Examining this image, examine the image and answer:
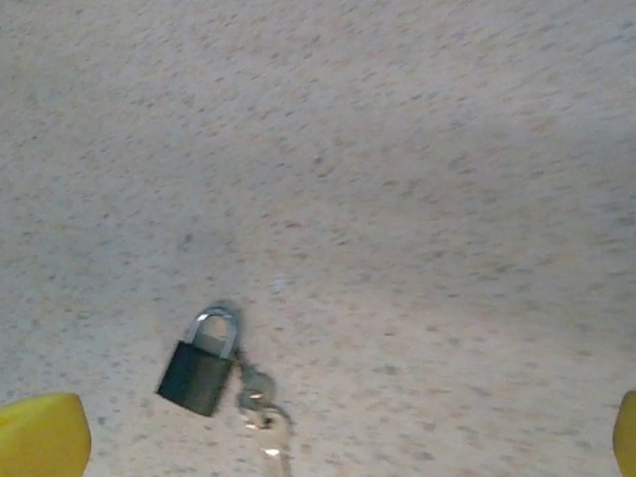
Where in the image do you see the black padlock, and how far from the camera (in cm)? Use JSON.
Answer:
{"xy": [198, 368], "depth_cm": 25.7}

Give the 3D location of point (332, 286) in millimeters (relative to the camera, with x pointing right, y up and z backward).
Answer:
(8, -24, -261)

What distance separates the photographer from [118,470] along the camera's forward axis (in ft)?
0.877

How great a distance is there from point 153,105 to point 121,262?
0.107m

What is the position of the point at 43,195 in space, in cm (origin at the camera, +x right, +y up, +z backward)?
(-18.0, 2.8, -35.2)

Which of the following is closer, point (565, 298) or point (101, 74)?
point (565, 298)

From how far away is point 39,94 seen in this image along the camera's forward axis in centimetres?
39.0

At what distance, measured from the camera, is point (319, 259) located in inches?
10.58

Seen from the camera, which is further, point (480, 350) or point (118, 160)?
point (118, 160)

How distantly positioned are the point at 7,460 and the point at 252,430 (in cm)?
18.4

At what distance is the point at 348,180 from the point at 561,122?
0.109 meters

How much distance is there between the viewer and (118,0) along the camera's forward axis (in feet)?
1.302

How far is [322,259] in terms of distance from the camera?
268 mm

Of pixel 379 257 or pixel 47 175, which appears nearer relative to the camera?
pixel 379 257

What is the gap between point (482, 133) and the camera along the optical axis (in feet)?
0.858

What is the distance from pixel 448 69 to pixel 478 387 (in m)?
0.166

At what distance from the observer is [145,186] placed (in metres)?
0.325

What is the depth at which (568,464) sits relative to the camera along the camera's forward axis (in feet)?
0.664
